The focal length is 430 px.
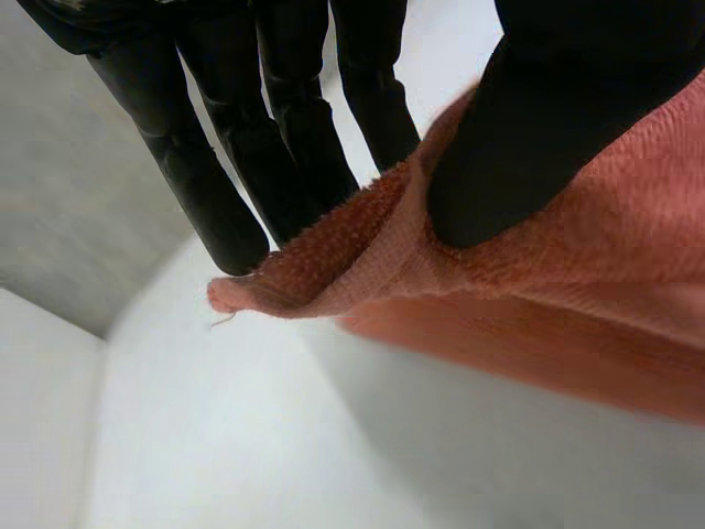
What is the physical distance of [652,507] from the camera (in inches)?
4.78

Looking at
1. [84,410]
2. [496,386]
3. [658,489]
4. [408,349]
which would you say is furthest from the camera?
[84,410]

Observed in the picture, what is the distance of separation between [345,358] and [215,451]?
0.112 metres

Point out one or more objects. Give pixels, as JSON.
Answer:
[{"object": "towel", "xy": [595, 254]}]

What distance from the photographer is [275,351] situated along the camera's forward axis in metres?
0.300

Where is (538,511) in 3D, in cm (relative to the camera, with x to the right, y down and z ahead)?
(6.0, 7.9, 13.9)

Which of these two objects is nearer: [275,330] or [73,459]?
[275,330]

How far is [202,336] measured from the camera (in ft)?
1.298

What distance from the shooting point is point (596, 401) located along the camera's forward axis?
147 mm

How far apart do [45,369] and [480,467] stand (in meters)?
0.495

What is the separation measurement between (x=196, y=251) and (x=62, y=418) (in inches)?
9.12

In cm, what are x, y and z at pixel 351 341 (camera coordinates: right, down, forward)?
(-0.1, 4.3, 25.4)

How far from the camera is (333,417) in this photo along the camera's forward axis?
22.7 centimetres

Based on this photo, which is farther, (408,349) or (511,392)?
(408,349)

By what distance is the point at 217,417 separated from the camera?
0.984ft

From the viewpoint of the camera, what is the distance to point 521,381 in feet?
0.551

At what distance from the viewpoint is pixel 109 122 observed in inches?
21.25

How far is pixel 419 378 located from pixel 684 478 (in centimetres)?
10.5
